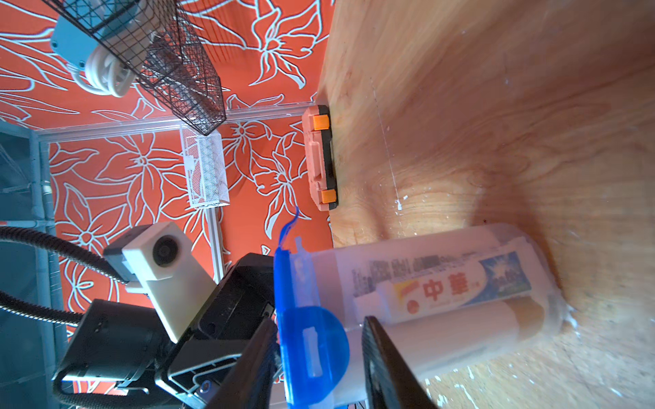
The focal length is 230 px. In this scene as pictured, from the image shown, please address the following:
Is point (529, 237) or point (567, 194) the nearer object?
point (567, 194)

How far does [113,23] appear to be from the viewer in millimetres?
256

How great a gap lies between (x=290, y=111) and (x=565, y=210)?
853 millimetres

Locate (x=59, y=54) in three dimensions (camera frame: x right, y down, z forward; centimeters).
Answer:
(-32.7, -17.0, 28.6)

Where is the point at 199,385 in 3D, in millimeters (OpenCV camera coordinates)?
(-83, 119, 156)

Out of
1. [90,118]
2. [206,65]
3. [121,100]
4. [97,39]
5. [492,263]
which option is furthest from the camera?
[90,118]

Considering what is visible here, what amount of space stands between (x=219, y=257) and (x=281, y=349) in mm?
815

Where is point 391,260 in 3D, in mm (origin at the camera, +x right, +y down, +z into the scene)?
(38, 30, 122)

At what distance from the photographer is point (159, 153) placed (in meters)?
0.820

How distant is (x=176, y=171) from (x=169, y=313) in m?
0.791

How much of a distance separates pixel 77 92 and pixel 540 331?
952 millimetres

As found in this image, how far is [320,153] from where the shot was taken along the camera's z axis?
617mm

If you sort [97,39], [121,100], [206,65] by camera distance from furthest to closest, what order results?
[121,100], [206,65], [97,39]

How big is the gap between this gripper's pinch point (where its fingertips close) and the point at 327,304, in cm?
1.4

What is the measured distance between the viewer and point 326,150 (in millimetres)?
614

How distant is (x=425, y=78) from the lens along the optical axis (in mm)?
206

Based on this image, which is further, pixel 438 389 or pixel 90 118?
pixel 90 118

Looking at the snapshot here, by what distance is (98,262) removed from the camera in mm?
171

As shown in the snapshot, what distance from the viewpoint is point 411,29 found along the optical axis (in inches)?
8.47

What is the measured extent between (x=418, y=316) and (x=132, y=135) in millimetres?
1034

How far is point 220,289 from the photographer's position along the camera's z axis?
183mm

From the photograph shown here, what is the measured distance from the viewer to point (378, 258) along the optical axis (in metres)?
0.122

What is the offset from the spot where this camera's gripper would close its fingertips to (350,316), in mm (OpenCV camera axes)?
(13, 1, 12)

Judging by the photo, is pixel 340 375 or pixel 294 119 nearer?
pixel 340 375

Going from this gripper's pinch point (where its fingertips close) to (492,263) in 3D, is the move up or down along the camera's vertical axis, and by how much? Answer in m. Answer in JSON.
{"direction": "up", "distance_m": 0.019}

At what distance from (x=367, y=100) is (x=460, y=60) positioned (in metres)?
0.187

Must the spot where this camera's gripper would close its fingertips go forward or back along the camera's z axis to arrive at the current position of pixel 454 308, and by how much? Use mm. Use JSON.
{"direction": "forward", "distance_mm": 19}
